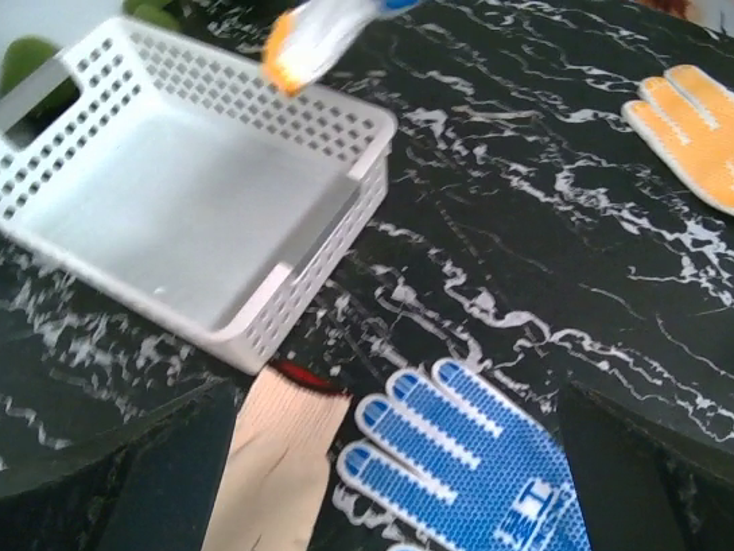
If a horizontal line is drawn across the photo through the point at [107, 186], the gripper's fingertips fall below it.
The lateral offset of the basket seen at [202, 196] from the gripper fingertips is 17.2 cm left.
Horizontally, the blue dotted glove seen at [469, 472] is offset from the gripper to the right.
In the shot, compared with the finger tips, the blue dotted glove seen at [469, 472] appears lower.
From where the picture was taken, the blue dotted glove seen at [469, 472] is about 34.7 cm away.
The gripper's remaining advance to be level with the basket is 29.9 cm.
